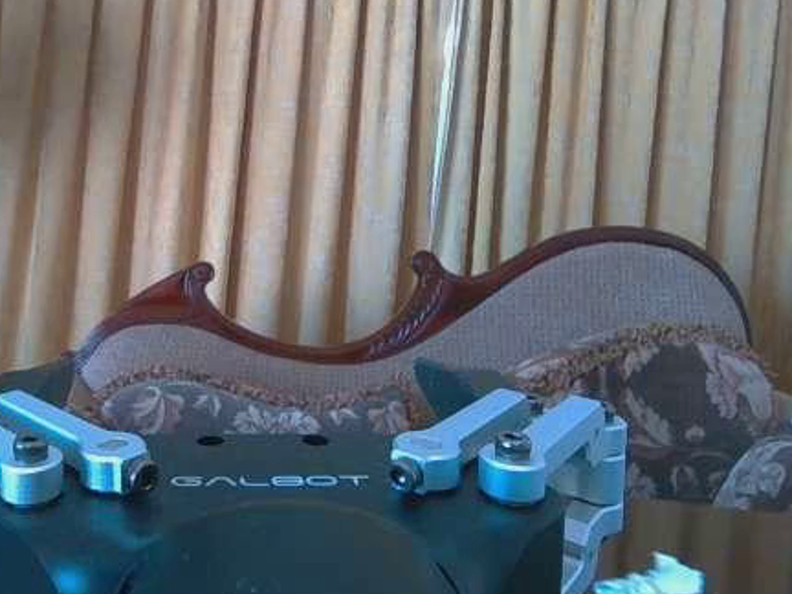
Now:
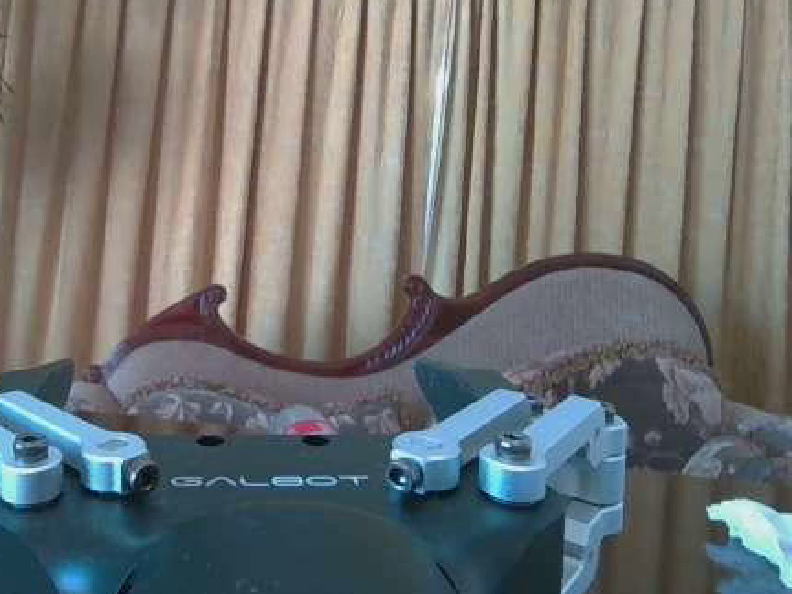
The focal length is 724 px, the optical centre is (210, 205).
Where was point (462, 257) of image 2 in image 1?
[472, 231]
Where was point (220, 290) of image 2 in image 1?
[208, 268]
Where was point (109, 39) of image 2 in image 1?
out of view
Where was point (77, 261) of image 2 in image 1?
[53, 236]
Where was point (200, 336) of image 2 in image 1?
[185, 319]
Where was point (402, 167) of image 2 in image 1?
[407, 133]
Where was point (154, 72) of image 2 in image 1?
[136, 29]
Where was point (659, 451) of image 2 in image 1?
[702, 450]
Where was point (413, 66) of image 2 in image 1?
[420, 23]
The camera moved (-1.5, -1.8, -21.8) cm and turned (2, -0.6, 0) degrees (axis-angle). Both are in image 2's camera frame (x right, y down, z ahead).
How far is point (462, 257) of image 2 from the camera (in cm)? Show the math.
Same point in image 1: (472, 231)
Lens distortion: small
Corrected for the turn = (472, 231) rotated by (-2, 0.6, 0) degrees = (481, 256)
Disparity in x = 481 - 462 = 19 px
Pixels from centre = 481 - 210 = 271 px
Depth = (focal length * move right - pixels from centre * move ahead) / disparity = (724 * (-1.5) - 271 * (-21.8)) / 19 = (-1086 - (-5907.8)) / 19 = 4821.8 / 19 = 253.8 cm
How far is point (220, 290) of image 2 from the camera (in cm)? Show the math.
Same point in image 1: (208, 268)
Lens distortion: small
Corrected for the turn = (208, 268) rotated by (-2, 0.6, 0) degrees = (216, 294)
Disparity in x = 216 - 220 = -4 px, too small to triangulate
Estimated depth ~ 204.3 cm
